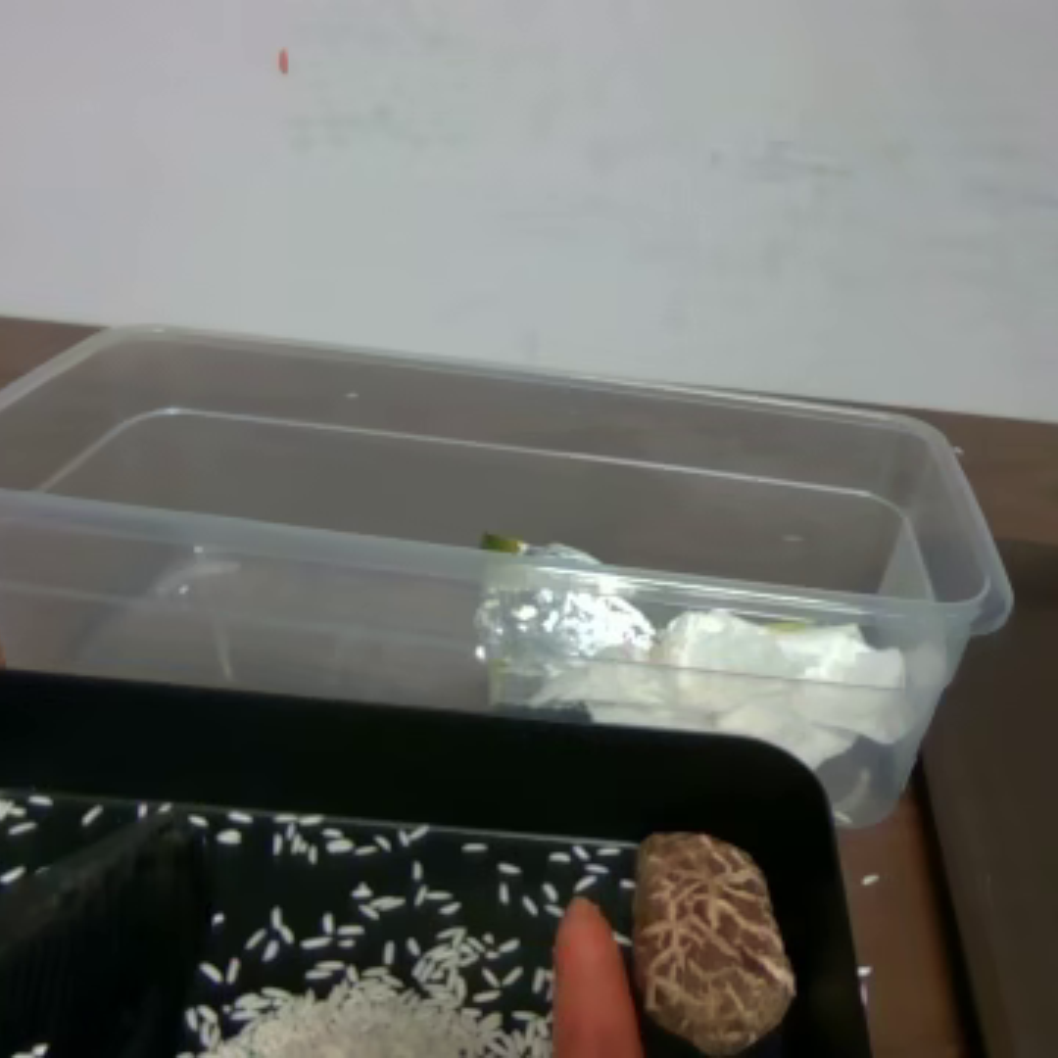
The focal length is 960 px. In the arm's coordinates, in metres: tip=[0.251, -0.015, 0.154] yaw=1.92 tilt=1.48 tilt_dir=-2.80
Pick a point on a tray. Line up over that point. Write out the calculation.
Tray: at (471, 792)
Spot straight below the gripper: below the image
Offset right in the image ≈ -0.044 m
Offset up in the image ≈ 0.144 m
Image right, in the arm's axes = (cos(yaw), sin(yaw)) = (cos(1.92), sin(1.92)) = (-0.342, 0.940)
Image up, in the arm's axes = (-sin(yaw), cos(yaw)) = (-0.940, -0.342)
Move = offset right * image right + offset up * image up = -0.044 * (-0.342, 0.940) + 0.144 * (-0.940, -0.342) = (-0.120, -0.091) m
New position = tip + move = (0.251, -0.015) + (-0.120, -0.091) = (0.131, -0.106) m
Distance to move = sqrt((-0.120)^2 + (-0.091)^2) = 0.151 m
Already lined up (within 0.02 m)? 0.151 >= 0.02, so no
